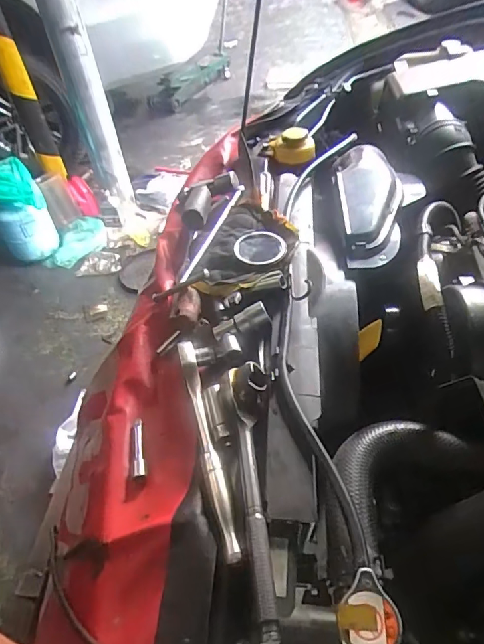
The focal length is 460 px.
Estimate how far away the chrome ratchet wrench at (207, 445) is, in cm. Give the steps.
Opposite edges: (180, 342), (235, 564)
Physical size parallel to the image plane ≈ 22.5 cm
Apparent size = √((235 - 180)² + (564 - 342)²) = 229 px
Distance from the camera = focal length · physical size / apparent size = 460 · 22.5 / 229 = 45.2 cm
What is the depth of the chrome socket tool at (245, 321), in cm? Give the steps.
Opposite edges: (213, 333), (266, 310)
Physical size parallel to the image plane ≈ 6.8 cm
Apparent size = √((266 - 213)² + (333 - 310)²) = 58 px
Distance from the camera = focal length · physical size / apparent size = 460 · 6.8 / 58 = 53.9 cm
